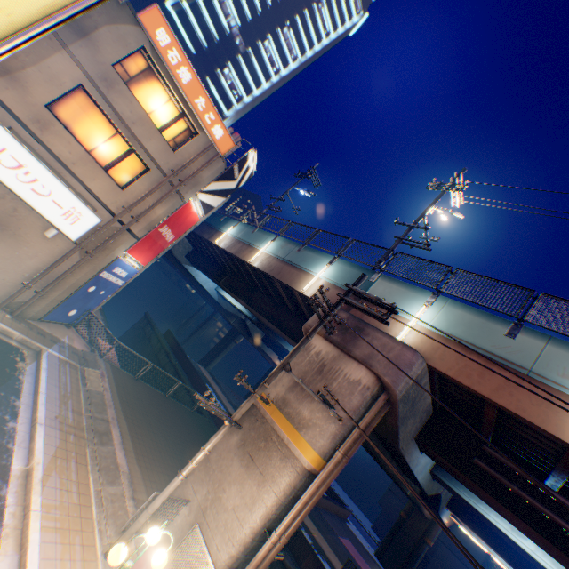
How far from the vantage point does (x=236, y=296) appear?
22.1 metres

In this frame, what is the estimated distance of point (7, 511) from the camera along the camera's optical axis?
6.14 m

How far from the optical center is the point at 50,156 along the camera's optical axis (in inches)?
437

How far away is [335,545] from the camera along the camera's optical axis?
2102 centimetres

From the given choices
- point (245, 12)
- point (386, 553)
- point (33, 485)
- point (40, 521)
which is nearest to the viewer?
point (40, 521)

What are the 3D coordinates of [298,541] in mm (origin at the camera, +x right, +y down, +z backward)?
(694, 12955, -14320)

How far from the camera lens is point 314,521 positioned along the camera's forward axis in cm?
2153

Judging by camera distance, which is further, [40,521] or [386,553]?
[386,553]

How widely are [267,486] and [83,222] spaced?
40.7 feet

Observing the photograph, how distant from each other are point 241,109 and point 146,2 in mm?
14784

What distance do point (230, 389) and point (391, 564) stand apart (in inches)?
957

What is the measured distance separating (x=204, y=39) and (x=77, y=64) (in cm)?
3449

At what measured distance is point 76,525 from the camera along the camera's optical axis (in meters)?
6.88

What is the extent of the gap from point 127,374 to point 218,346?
43071mm

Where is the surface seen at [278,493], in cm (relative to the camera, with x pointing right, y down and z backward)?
(-16, 572, -777)

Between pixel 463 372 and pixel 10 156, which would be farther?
pixel 10 156

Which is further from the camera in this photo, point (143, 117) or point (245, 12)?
point (245, 12)

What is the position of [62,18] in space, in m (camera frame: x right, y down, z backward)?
(-2.58, -3.10, -3.31)

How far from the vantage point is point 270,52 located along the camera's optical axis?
41625 millimetres

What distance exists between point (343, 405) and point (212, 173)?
42.0 ft

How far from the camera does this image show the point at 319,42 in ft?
149

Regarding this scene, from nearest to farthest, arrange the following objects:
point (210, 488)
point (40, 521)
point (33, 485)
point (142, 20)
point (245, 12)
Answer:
point (40, 521) < point (33, 485) < point (210, 488) < point (142, 20) < point (245, 12)

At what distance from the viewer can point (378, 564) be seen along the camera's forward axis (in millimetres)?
26828
